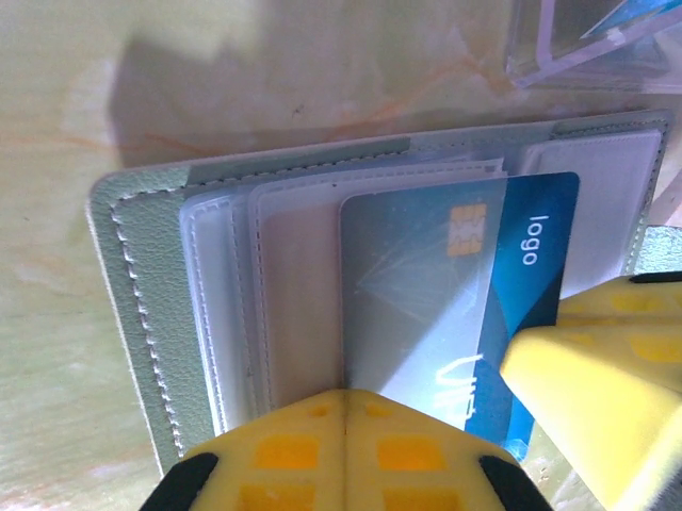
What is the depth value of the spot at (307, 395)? Close to 0.089 m.
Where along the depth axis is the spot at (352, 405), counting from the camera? I'd say 0.081 m.
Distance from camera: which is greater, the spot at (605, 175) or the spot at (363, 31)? The spot at (605, 175) is further.
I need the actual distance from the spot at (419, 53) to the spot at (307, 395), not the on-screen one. About 0.073 m.
